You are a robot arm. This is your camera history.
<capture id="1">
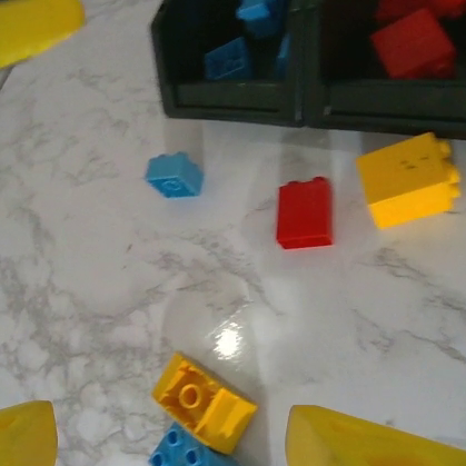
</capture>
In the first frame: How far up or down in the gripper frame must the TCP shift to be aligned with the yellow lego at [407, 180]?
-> up 1.5 centimetres
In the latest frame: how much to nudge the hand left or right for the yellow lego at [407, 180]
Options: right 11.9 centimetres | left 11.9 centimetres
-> right 11.9 centimetres
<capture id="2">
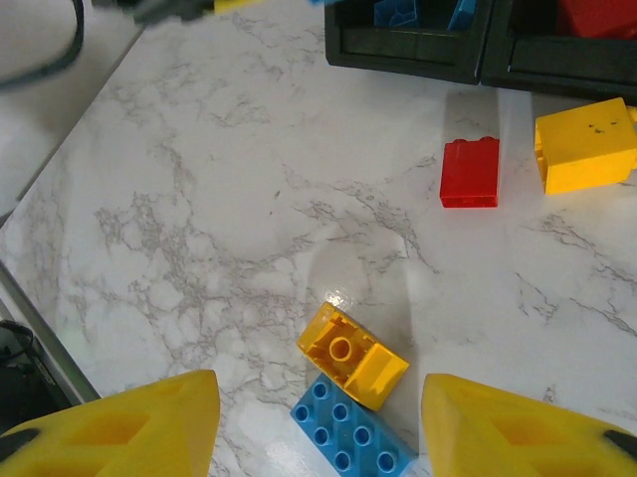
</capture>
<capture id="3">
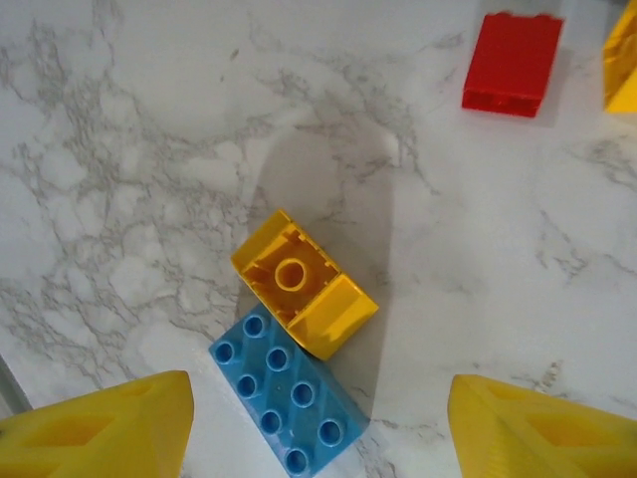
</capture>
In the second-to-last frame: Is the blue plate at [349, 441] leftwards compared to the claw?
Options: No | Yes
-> No
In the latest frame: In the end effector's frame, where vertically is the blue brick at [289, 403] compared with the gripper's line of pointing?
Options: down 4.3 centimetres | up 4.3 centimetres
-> down 4.3 centimetres
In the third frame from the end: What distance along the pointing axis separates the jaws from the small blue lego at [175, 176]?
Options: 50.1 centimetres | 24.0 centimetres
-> 24.0 centimetres
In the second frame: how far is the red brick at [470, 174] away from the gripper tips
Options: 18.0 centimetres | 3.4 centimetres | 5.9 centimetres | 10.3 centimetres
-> 18.0 centimetres
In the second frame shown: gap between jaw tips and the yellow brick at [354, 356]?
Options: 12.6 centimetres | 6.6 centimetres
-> 12.6 centimetres
